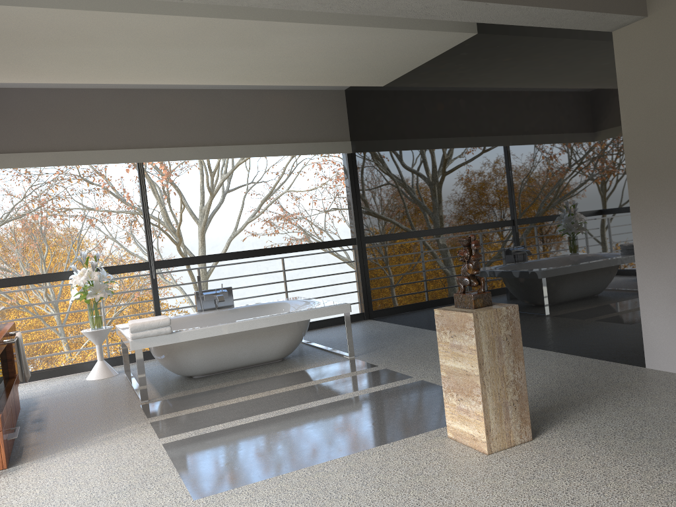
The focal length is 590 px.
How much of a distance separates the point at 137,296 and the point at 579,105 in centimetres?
3302

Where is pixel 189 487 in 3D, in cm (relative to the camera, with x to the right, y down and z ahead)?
(-73, 117, 286)

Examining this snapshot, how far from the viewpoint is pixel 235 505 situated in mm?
2609

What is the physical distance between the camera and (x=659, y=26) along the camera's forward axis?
12.1ft

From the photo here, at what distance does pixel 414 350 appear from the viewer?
5.42 m

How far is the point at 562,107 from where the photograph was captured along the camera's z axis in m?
4.43

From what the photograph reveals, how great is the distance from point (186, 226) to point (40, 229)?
3023cm

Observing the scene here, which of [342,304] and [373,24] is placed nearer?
[373,24]

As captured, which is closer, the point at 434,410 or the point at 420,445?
the point at 420,445

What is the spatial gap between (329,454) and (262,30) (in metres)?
3.17

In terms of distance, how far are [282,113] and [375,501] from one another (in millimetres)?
5509

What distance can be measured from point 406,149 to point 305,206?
313cm

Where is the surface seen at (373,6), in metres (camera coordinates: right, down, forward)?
(0.18, -1.26, 3.06)

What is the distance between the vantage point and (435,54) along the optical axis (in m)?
5.69

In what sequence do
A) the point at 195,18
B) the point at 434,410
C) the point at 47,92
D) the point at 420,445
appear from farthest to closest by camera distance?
the point at 47,92 > the point at 195,18 > the point at 434,410 > the point at 420,445

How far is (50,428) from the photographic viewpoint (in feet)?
13.7

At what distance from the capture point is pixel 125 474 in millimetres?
3122

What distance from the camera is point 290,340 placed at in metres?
5.48

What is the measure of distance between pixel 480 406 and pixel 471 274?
0.66 meters

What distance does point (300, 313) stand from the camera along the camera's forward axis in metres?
5.21

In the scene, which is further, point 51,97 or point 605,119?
point 51,97

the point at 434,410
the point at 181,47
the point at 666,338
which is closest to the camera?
the point at 434,410

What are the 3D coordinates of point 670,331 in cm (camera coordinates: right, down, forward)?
(218, 55, 384)
